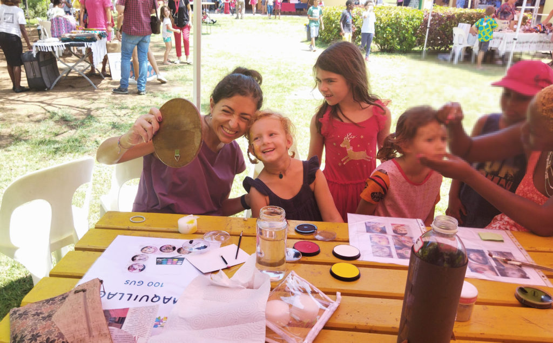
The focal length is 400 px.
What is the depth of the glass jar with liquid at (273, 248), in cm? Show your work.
Endpoints: (274, 206), (272, 281)
Real size ≈ 23.4 cm
Size in pixels = √((274 - 272)² + (281 - 206)²) = 75 px
Distance = focal length · real size / size in pixels = 400 · 23.4 / 75 = 124.8 cm
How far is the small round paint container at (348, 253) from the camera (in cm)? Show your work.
Endpoints: (332, 252), (360, 252)
Real size ≈ 9.9 cm
Size in pixels = 360 - 332 = 28 px
Distance = focal length · real size / size in pixels = 400 · 9.9 / 28 = 141.4 cm
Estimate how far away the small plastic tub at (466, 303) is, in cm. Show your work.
Endpoints: (470, 282), (461, 321)
Real size ≈ 10.5 cm
Size in pixels = √((470 - 461)² + (321 - 282)²) = 40 px
Distance = focal length · real size / size in pixels = 400 · 10.5 / 40 = 105.0 cm
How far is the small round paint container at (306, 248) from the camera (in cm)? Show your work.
Endpoints: (293, 248), (320, 248)
Real size ≈ 9.4 cm
Size in pixels = 320 - 293 = 27 px
Distance = focal length · real size / size in pixels = 400 · 9.4 / 27 = 139.3 cm
